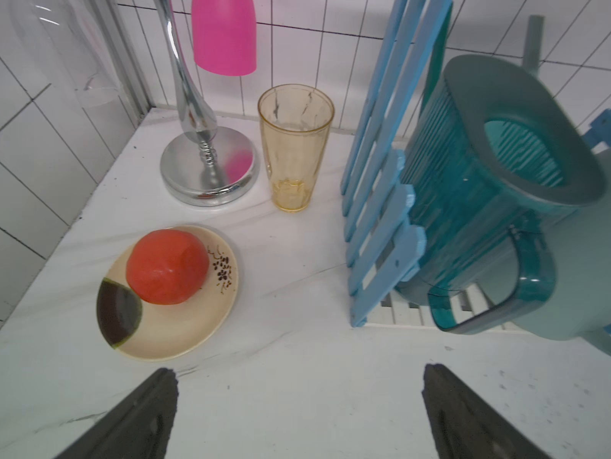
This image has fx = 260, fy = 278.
Looking at the wrist camera feed, what's the up/down separation between the amber cup and the gripper's pointing line? That's 0.034 m up, gripper frame.
Looking at the wrist camera feed, what's the up/down separation between the dark teal can and the gripper's pointing line? That's 0.035 m up, gripper frame.
The plate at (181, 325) sits on which side of the fingers, left or right? Left, I think.
Left or right of the gripper: the dark teal can? From what I can see, right.
is the gripper right of the red fruit
Reply YES or NO. YES
Estimate how far the amber cup sits to the left or right of the gripper tips. Around 0.008 m right.
